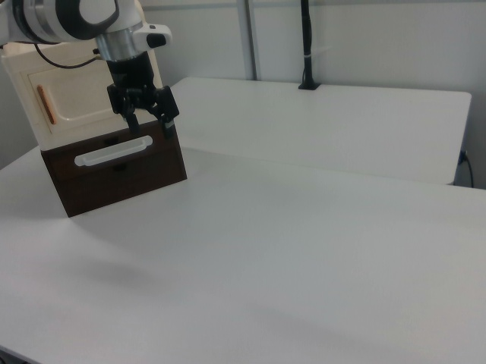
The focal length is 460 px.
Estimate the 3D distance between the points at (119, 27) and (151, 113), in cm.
16.4
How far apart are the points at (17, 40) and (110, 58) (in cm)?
14.6
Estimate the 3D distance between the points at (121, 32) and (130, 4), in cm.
5.0
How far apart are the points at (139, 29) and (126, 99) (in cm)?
14.2
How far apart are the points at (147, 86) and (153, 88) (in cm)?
1.6
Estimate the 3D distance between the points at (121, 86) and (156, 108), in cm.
7.4
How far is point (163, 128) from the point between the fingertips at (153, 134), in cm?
5.4
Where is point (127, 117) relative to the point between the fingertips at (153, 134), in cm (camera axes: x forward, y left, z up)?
0.0, 5.0, 3.4
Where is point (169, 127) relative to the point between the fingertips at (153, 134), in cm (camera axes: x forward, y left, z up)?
-4.5, -4.1, 1.0
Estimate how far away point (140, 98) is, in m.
0.856
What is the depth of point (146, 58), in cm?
83.0
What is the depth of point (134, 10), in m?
0.790
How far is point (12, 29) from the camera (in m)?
0.721
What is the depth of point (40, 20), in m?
0.693
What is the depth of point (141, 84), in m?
0.834
